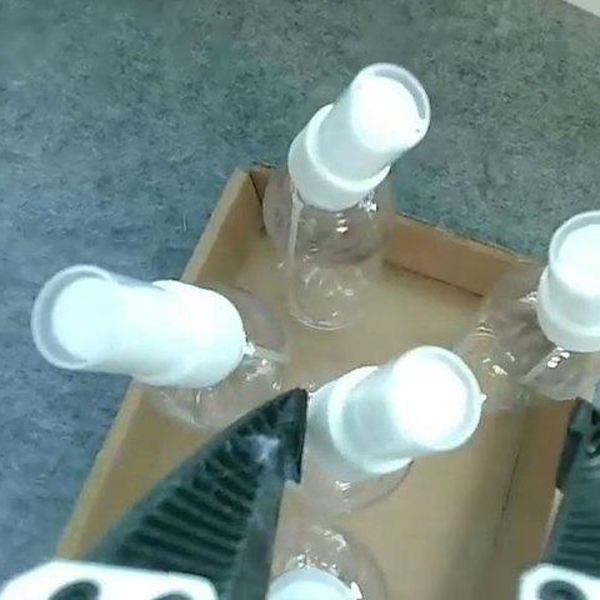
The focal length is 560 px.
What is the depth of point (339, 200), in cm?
14.2
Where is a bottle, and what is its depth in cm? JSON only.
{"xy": [328, 221], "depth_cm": 15.8}
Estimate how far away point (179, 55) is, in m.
0.28
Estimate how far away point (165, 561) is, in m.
0.08
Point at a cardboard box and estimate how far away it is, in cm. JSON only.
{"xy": [458, 531], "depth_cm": 22.3}
